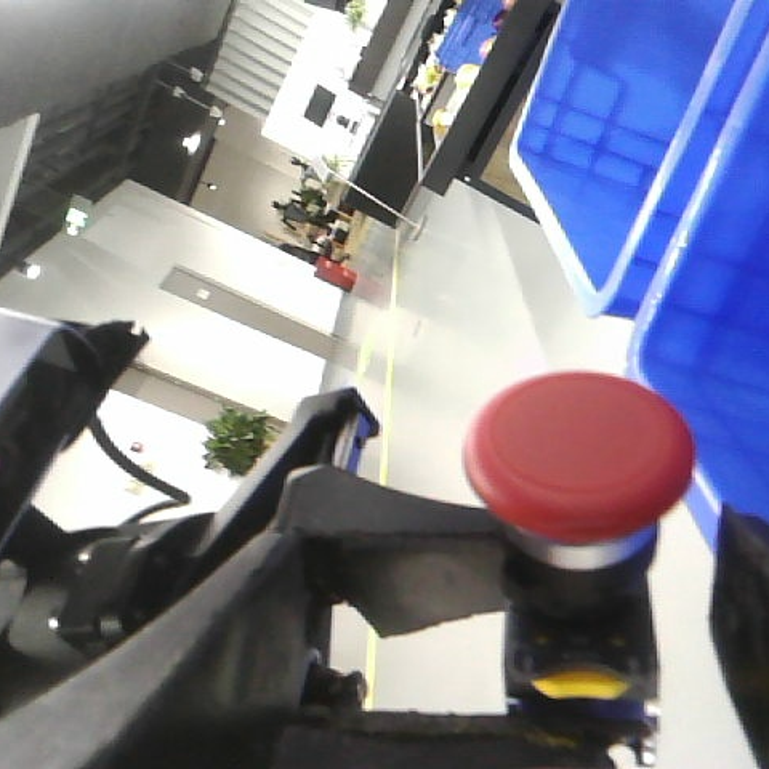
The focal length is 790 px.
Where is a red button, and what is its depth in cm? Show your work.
Pixel: (580, 457)
Opposite edges: (465, 457), (692, 457)
Size in pixels = 692 - 465 = 227 px
Actual size: about 3.7 cm
Depth = focal length * actual size / size in pixels = 790 * 3.7 / 227 = 12.9 cm
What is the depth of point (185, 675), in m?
0.078
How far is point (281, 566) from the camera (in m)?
0.104
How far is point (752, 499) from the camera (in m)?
0.275
